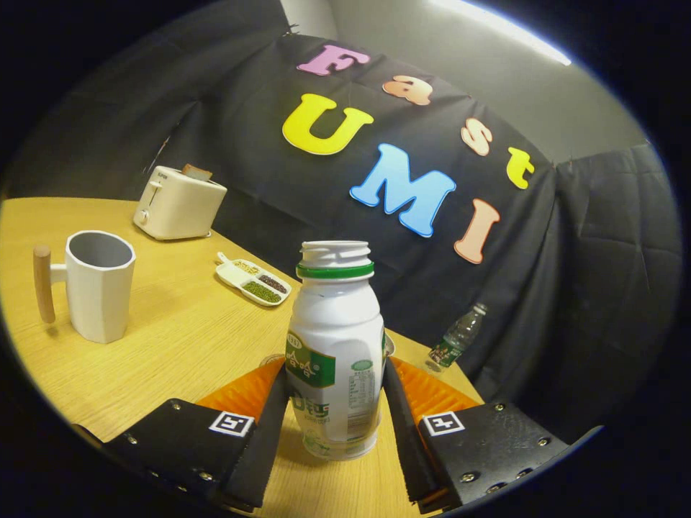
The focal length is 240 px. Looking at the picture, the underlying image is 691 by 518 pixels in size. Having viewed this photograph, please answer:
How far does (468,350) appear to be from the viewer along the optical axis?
0.895 m

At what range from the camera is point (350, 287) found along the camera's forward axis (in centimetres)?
10.7

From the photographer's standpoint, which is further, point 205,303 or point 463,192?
point 463,192

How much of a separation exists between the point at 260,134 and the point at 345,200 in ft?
1.818

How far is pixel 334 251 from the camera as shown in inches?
4.13

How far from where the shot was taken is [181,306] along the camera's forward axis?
30.2 centimetres

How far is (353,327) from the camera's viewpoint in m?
0.102

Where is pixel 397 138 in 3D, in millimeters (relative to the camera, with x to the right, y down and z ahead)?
(227, -601, 884)

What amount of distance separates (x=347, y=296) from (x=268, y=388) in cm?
6.8

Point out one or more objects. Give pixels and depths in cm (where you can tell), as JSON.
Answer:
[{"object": "wooden table", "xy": [185, 346], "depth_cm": 22.7}, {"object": "white faceted cup", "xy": [98, 287]}, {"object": "cream toaster", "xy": [177, 205], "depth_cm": 48.1}, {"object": "clear plastic bottle", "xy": [458, 336]}, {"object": "white juice bottle", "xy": [336, 346], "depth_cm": 9.8}]

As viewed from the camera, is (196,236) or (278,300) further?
(196,236)

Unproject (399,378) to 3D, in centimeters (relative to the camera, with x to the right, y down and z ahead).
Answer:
(2.9, 7.2, 10.8)

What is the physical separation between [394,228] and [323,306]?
2.776 feet

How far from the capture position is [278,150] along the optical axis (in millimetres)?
902

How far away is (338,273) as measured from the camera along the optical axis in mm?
103

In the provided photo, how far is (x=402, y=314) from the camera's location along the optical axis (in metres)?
0.940

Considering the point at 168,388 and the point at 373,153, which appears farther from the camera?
the point at 373,153

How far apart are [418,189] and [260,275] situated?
0.714 meters
